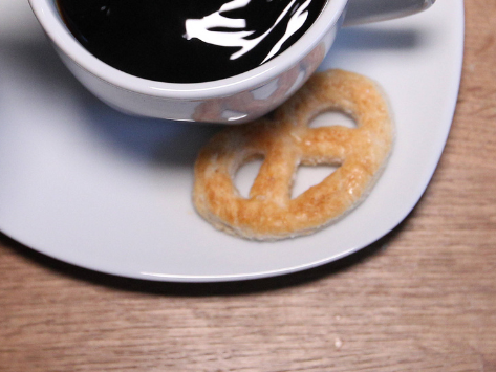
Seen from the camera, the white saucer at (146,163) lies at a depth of 27.1 cm.
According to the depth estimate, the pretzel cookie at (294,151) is 26.9 cm from the camera.
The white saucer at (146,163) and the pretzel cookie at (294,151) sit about 4.2 cm from each other.
